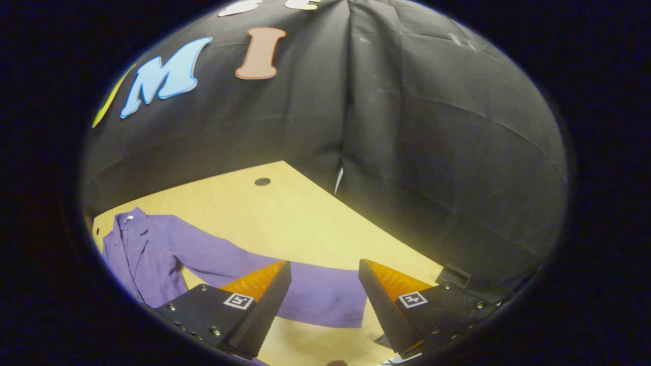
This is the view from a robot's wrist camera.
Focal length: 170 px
Operator: Need depth of point (x=359, y=199) from the camera. [cm]
Robot: 71.6
Operator: What's the range from the camera to point (x=199, y=145) in cm?
Robot: 40.6
Operator: How far back from the lens is point (x=288, y=149) in cm?
Robot: 62.2
Operator: How far is point (x=275, y=224) from me, looking through this camera in cm?
Robot: 32.0
Operator: I want to know how far point (x=379, y=94) is from the camera. [cm]
Robot: 51.2
